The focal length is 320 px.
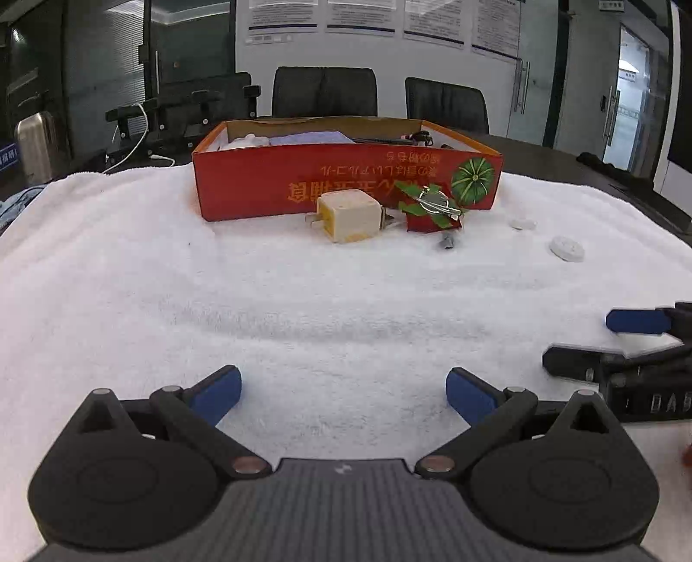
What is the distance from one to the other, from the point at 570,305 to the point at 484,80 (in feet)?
10.518

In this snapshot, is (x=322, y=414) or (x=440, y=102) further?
(x=440, y=102)

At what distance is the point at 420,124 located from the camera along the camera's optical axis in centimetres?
47.2

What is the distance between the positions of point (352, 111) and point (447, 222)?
1.277m

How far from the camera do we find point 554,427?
6.6 centimetres

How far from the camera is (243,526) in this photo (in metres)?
0.041

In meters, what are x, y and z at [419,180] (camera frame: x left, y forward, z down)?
(-0.073, 0.304, -0.109)

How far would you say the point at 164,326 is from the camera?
173 millimetres

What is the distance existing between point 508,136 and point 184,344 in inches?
138.95

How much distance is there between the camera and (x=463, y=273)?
0.233 metres

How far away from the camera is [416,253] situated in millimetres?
251

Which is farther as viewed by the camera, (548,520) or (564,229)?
(564,229)

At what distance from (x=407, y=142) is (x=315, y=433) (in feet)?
1.293

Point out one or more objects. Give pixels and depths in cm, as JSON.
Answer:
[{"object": "white towel", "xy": [303, 303], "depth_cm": 19.6}, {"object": "charger", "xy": [348, 216], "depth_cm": 24.9}, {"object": "box", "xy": [268, 186], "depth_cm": 27.5}]

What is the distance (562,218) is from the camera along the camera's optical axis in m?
0.351

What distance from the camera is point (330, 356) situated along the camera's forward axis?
6.49 inches

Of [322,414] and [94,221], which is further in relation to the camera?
[94,221]

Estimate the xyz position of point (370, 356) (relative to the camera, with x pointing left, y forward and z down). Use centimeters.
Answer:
(-1.2, 16.6, 3.4)
